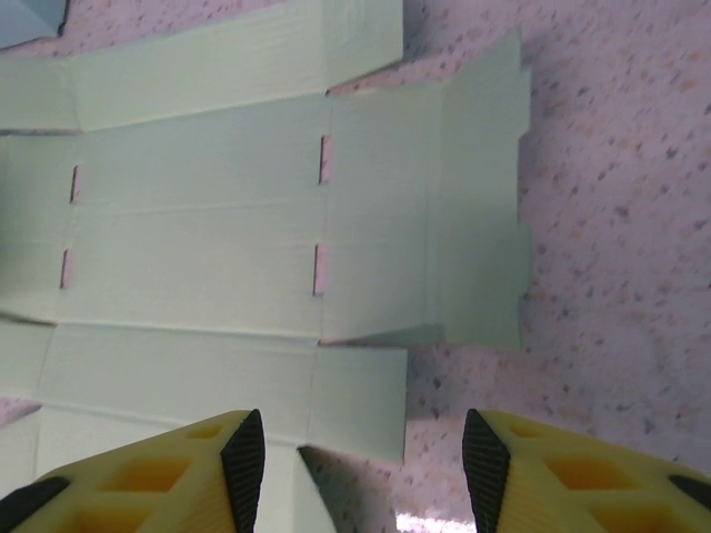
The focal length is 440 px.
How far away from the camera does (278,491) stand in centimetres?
16.6

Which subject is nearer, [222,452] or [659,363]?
[222,452]

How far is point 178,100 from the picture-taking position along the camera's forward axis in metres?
0.209

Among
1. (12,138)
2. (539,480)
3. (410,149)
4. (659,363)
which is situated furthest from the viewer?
(12,138)

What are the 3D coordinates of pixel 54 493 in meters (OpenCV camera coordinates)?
(-0.042, 0.031, 0.059)

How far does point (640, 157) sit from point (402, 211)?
3.11 inches

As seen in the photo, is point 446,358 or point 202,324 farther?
point 202,324

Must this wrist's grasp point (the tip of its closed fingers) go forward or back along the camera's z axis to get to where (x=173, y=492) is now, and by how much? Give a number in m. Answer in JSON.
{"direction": "back", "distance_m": 0.034}

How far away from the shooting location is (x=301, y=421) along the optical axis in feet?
0.547

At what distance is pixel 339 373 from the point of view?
16.4 centimetres

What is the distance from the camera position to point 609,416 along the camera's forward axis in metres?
0.132

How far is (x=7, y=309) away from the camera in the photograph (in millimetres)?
234

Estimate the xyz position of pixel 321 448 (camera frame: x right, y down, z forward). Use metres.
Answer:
(-0.013, 0.066, 0.163)

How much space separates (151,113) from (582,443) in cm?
22.6

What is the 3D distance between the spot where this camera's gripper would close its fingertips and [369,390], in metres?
0.067

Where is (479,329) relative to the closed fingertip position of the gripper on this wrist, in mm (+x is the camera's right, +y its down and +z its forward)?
(40, -15, 55)

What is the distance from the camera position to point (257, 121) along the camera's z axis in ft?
0.627

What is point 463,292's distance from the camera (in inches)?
5.98

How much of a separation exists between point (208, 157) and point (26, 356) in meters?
0.145

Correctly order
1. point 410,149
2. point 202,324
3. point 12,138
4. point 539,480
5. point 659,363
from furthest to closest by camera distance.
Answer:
point 12,138
point 202,324
point 410,149
point 659,363
point 539,480

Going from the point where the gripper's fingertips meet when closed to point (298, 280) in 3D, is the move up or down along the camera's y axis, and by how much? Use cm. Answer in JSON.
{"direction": "up", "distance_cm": 3.1}

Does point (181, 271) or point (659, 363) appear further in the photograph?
point (181, 271)

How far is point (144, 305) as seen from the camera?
20.1cm

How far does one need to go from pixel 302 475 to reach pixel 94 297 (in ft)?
0.445

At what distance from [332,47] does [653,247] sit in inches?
5.63

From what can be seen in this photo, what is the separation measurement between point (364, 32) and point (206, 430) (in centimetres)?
16.4

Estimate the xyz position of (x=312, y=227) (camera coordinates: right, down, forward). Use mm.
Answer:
(-18, -18, 175)
